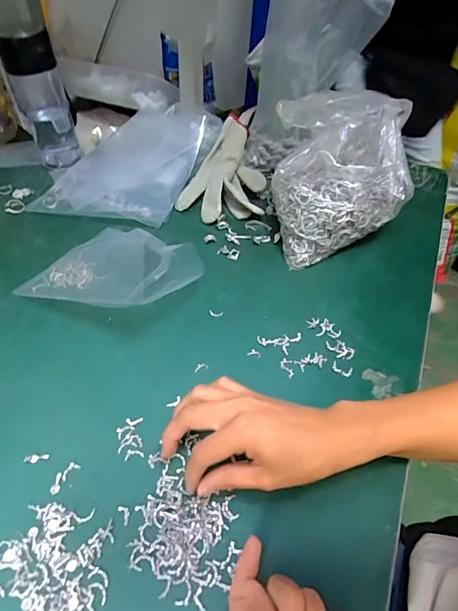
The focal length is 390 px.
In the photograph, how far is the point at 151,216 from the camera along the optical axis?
21.04 inches

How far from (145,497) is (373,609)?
17.5cm

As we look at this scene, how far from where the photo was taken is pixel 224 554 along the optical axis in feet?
0.925

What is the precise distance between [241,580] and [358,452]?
0.113 metres

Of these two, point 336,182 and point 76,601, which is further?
point 336,182

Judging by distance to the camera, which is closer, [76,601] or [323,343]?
[76,601]

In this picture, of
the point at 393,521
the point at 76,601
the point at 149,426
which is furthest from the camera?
the point at 149,426

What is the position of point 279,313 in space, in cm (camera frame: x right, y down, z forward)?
(5.6, 0.9, 43.7)

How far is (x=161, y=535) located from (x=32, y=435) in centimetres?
13.9

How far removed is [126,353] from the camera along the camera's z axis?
0.397 m

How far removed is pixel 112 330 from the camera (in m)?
0.414

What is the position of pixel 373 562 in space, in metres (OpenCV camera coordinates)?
(0.104, 0.185, 0.284)

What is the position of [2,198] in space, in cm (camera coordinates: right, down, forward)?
(-32.0, -15.2, 55.7)

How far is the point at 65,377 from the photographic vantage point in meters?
0.375

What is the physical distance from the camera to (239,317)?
0.437 m

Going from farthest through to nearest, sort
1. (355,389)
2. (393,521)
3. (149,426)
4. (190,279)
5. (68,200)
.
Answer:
(68,200) → (190,279) → (355,389) → (149,426) → (393,521)

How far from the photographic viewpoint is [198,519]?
294 millimetres

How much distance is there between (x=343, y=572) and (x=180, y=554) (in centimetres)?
11.7

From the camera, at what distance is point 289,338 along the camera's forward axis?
1.359 ft

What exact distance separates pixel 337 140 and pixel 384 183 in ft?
0.276

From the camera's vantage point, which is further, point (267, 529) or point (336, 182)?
point (336, 182)

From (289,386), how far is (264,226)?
24.7 centimetres

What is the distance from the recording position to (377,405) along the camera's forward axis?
309 mm
